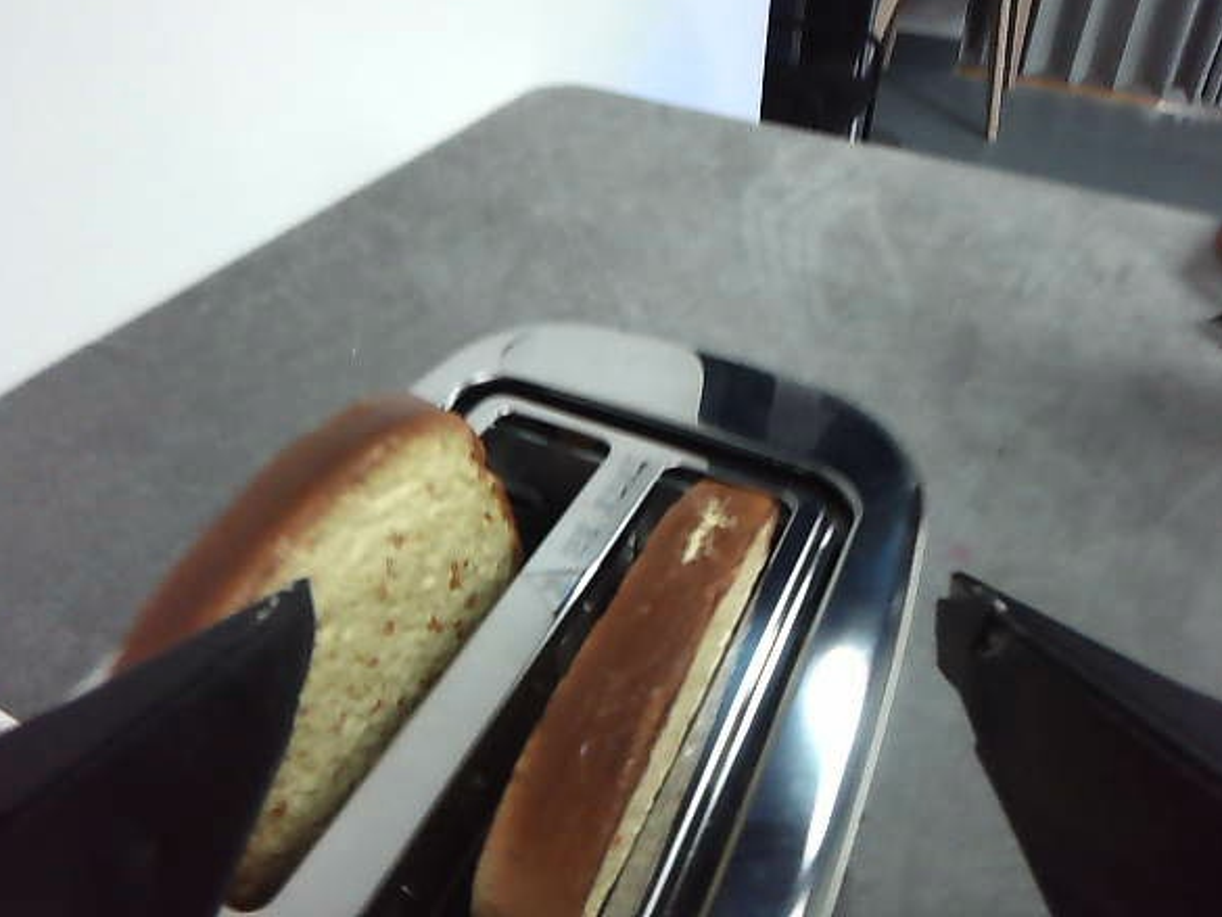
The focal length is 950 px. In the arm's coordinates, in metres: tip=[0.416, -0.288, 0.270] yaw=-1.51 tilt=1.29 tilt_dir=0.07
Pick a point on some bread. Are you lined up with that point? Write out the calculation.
Bread: pixel (602, 748)
Spot straight below the gripper: (637, 758)
Error right in the picture ≈ -0.006 m
Error up in the picture ≈ 0.001 m
Picture right, in the arm's axes = (cos(yaw), sin(yaw)) = (cos(-1.51), sin(-1.51)) = (0.061, -0.998)
Picture up, in the arm's axes = (-sin(yaw), cos(yaw)) = (0.998, 0.061)
Move = error right × picture right + error up × picture up = -0.006 × (0.061, -0.998) + 0.001 × (0.998, 0.061) = (0.001, 0.006) m
Target = tip + move = (0.416, -0.288) + (0.001, 0.006) = (0.417, -0.282) m
Length of the move = √(0.001² + 0.006²) = 0.006 m
Lined up (within 0.02 m)? 0.006 < 0.02, so yes
